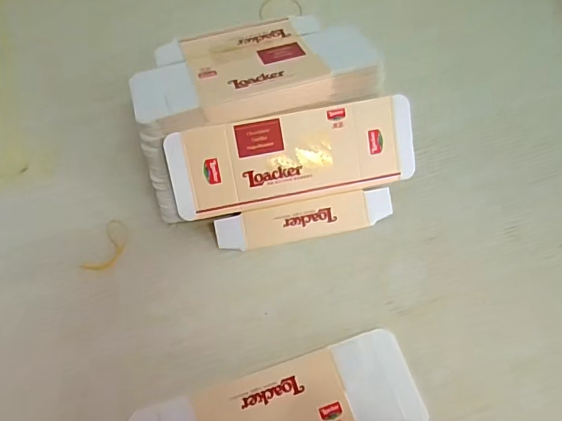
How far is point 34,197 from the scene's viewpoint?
0.371m

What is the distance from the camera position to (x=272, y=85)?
0.337 m

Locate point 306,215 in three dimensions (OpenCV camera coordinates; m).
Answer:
(0.021, 0.004, 0.361)

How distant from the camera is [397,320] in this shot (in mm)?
332

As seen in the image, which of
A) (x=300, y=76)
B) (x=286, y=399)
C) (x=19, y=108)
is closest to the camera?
(x=286, y=399)

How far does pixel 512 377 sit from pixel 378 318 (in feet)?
0.331

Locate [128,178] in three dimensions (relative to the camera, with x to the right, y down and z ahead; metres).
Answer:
(-0.130, -0.027, 0.377)

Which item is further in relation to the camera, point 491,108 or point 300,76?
point 491,108

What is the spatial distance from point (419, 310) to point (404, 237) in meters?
0.060

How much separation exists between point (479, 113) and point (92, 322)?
38.6cm

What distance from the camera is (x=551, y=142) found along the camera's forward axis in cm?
40.5

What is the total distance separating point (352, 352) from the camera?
318mm

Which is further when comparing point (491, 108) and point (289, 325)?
point (491, 108)

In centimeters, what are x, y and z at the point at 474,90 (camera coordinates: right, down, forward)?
(19.5, -12.0, 44.6)

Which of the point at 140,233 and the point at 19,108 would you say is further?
the point at 19,108

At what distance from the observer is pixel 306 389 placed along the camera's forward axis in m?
0.306

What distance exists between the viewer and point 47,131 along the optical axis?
1.308ft

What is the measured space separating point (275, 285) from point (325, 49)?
0.195m

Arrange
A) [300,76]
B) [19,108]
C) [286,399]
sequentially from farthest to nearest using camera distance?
[19,108] > [300,76] > [286,399]

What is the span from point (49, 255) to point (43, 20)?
0.271 m

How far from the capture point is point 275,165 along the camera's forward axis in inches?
13.72

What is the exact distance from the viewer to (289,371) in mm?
311

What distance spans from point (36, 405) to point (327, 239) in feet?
0.785
